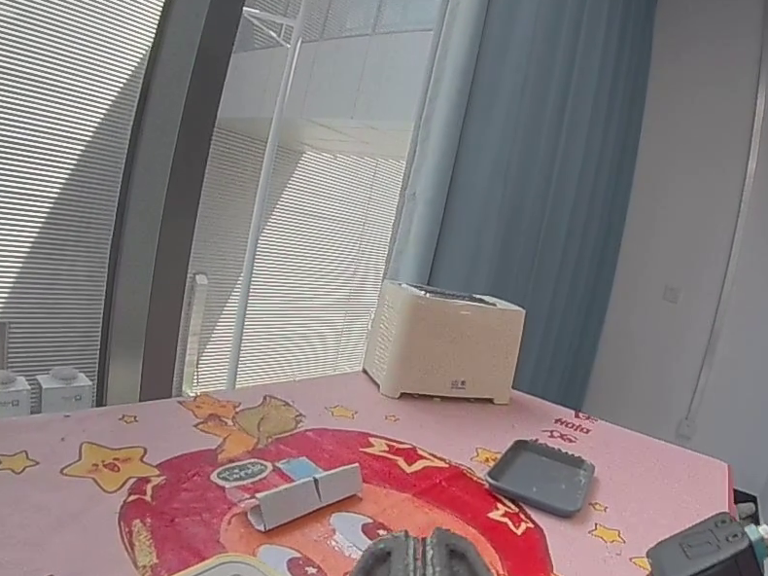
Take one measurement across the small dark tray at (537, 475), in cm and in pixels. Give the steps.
Actual size ~ 11.6 cm
Opposite edges: (495, 461), (590, 494)
Apparent size = sqrt((590 - 495)**2 + (494 - 461)**2) = 101 px
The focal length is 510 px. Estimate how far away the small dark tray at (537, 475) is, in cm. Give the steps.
Distance from the camera = focal length * actual size / apparent size = 510 * 11.6 / 101 = 58.6 cm
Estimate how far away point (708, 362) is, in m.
2.563
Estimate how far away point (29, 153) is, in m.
0.696
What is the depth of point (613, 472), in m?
0.607
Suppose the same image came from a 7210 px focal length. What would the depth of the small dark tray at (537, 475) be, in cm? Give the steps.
Distance from the camera = focal length * actual size / apparent size = 7210 * 11.6 / 101 = 828.1 cm
